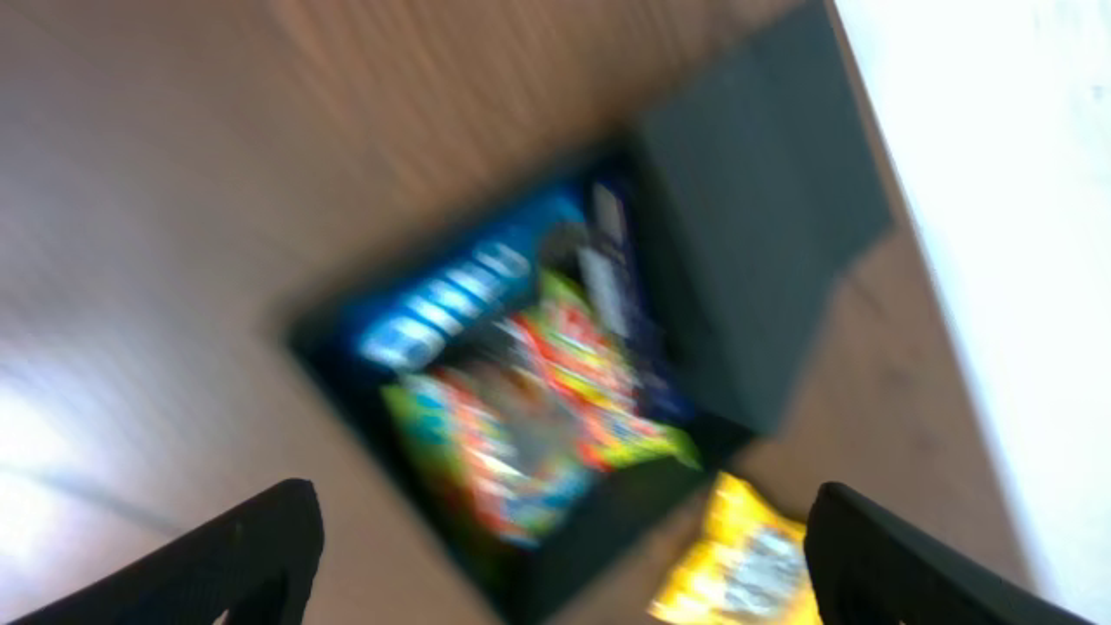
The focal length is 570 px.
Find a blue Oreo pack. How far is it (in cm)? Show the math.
Pixel: (460, 292)
Opposite edges: (361, 353), (581, 217)
Apparent size = sqrt((581 - 361)^2 + (353 - 217)^2) = 259 px
Real size: about 12.8 cm
Depth = focal length * real size / apparent size = 570 * 12.8 / 259 = 28.2 cm
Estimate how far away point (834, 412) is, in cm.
47.0
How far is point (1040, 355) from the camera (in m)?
0.591
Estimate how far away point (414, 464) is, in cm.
28.4
